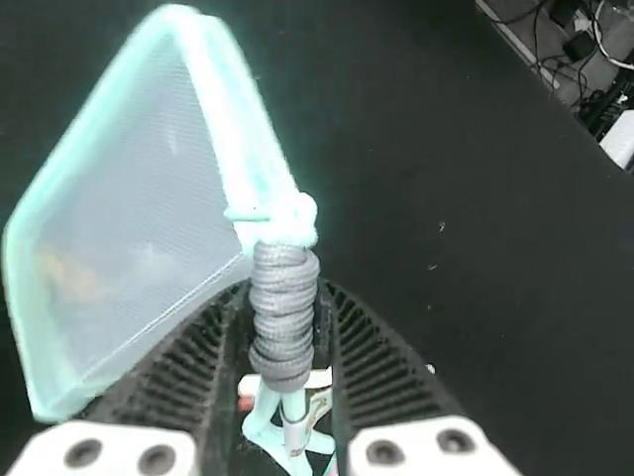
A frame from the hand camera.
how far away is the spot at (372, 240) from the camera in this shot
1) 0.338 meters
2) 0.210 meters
1)
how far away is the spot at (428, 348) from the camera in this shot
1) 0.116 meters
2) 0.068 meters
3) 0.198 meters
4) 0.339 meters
4)
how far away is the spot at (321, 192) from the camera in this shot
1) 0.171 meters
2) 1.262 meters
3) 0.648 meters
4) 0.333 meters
4)
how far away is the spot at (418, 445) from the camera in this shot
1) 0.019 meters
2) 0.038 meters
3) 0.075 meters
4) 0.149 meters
3)
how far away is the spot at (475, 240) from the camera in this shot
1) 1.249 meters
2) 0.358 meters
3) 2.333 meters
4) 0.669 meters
2)
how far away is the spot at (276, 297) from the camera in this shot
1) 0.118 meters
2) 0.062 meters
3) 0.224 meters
1)
